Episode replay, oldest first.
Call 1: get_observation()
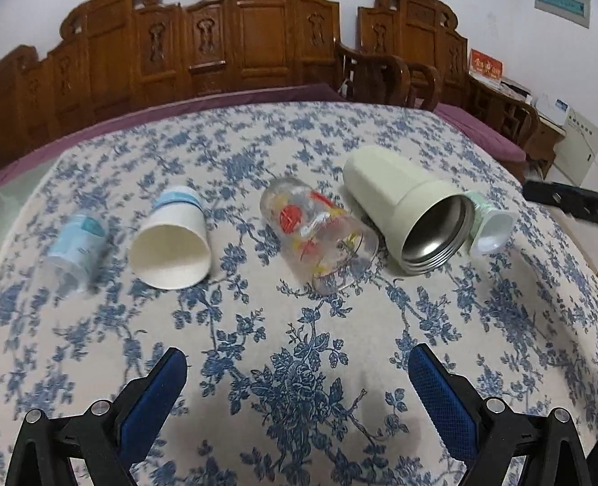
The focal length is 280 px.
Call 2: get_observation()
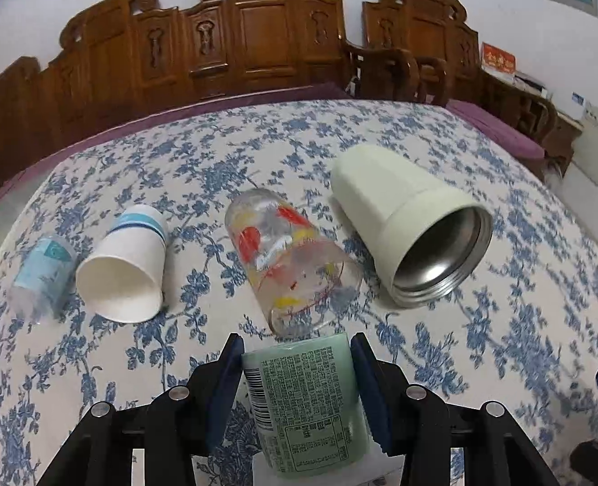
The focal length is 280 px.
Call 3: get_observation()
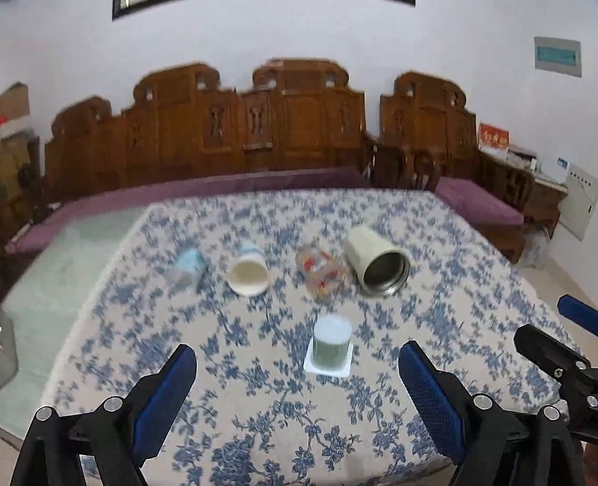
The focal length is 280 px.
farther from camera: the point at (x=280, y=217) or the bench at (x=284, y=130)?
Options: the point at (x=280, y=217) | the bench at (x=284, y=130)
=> the bench at (x=284, y=130)
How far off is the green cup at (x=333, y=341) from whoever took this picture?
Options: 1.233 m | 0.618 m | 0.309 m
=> 0.309 m
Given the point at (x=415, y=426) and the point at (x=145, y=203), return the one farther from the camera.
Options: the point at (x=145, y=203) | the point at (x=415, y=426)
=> the point at (x=145, y=203)
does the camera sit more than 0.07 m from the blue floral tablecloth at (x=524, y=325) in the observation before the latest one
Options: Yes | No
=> Yes
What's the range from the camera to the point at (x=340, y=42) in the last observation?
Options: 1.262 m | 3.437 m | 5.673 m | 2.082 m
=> 1.262 m
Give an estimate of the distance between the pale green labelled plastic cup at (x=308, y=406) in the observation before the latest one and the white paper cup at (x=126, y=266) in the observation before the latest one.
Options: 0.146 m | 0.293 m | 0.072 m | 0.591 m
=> 0.146 m
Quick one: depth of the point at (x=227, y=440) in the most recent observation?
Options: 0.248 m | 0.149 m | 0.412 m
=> 0.248 m
